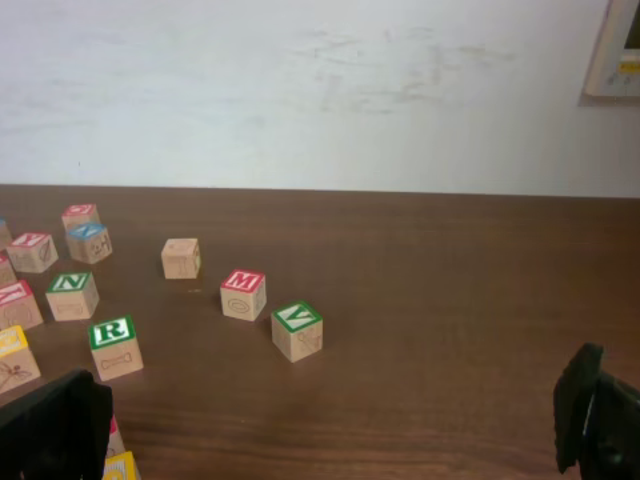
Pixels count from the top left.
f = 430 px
> If the robot clears objects from left to right in the image, which does it pick first, the cube located at (295, 320) or the block located at (8, 366)?
a: the block
b: the cube
a
> In the camera view, does sliding the block located at (8, 366) toward the cube located at (295, 320) mean moving it left or right?
a: right
b: left
a
